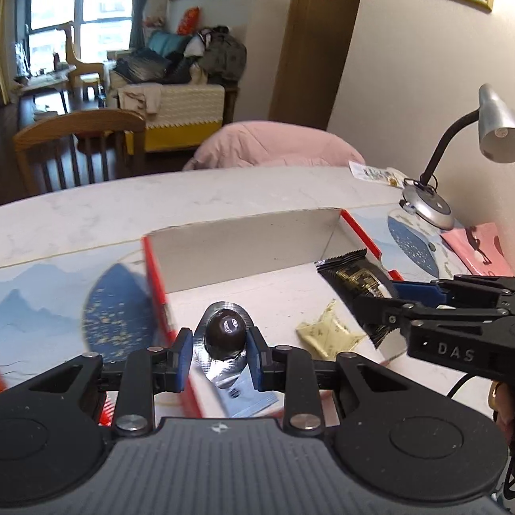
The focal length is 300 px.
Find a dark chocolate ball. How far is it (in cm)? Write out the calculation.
Position in the image: (225, 333)
Edges: (225, 309), (225, 359)
Span in the image = 359 − 309 = 50 px
Physical span ≈ 2.6 cm
Distance from the camera = focal length × physical span ÷ span in the image = 300 × 2.6 ÷ 50 = 15.6 cm
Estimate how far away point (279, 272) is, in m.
0.434
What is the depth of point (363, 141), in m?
1.008
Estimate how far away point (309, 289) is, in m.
0.418
